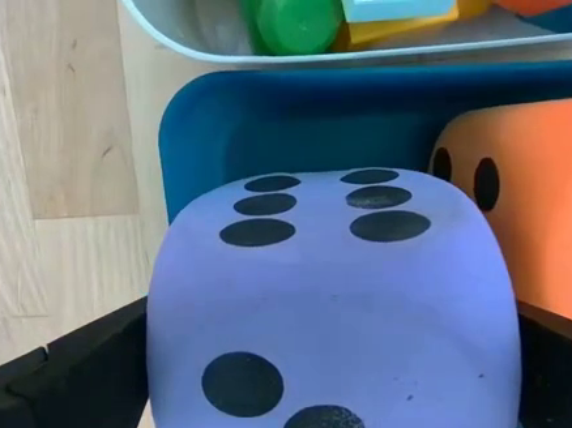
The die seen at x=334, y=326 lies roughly 3.4 cm from the fingertips.
